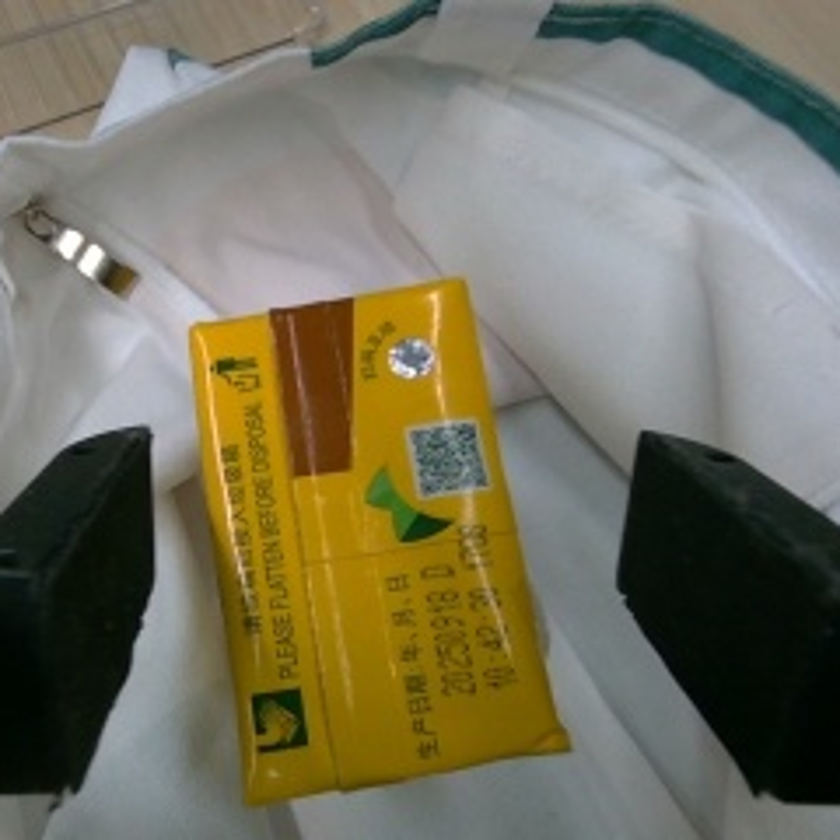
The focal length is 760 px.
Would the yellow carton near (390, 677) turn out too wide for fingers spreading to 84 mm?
nope

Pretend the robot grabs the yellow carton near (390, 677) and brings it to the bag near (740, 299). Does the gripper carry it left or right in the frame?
right

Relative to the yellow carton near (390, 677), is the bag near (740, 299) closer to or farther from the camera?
farther

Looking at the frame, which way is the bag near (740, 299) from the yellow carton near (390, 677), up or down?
up

